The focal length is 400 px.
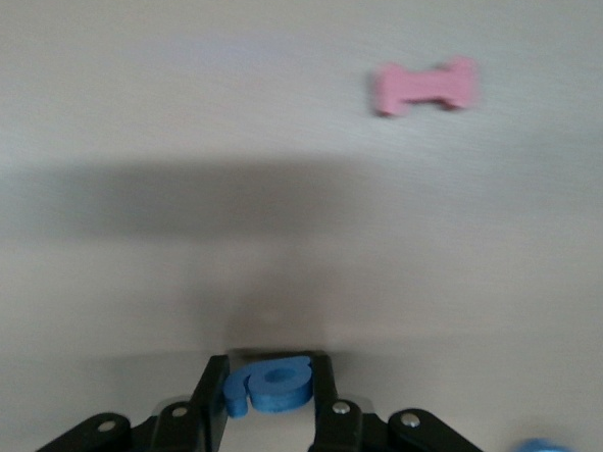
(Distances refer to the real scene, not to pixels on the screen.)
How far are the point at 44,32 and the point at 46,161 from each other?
0.046 m

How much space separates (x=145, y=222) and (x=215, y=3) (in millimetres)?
82

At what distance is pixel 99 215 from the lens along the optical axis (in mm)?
149

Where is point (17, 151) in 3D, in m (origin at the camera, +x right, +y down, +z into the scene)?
(-0.106, -0.028, 0.145)

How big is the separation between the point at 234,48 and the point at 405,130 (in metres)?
0.067

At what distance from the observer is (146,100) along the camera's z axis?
14.2 cm

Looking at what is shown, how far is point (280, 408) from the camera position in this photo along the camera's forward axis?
0.423 ft

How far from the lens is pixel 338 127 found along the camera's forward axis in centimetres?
14.1

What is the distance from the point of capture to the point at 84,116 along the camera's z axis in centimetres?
14.4

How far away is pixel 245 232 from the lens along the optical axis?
14.8cm

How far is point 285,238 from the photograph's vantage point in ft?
0.486

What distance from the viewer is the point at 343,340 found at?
0.153 metres

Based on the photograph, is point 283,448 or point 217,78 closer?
point 217,78

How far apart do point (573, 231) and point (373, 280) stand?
0.246 feet

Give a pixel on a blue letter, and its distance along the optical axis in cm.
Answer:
(268, 386), 13.3 cm

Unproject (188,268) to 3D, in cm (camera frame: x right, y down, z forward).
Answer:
(-4.3, 1.6, 15.0)
